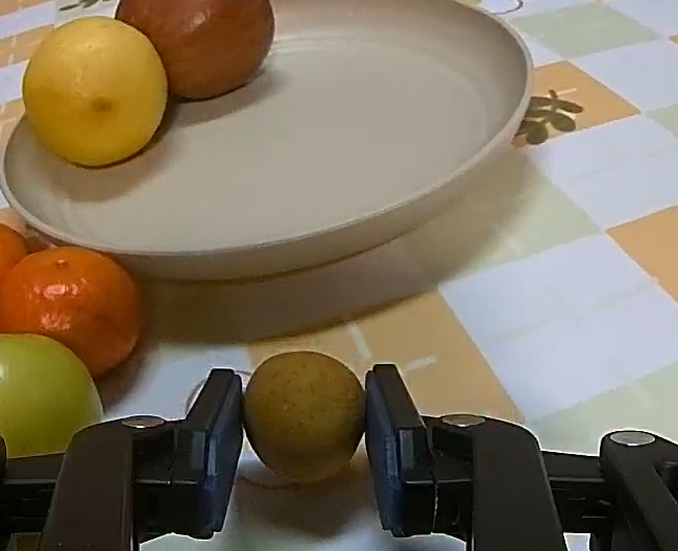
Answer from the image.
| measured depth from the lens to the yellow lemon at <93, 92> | 26cm |
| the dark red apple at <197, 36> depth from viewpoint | 29cm |
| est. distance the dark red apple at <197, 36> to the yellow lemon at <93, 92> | 5cm |
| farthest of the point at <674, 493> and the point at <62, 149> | the point at <62, 149> |
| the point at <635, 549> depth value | 7cm |
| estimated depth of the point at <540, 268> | 22cm |
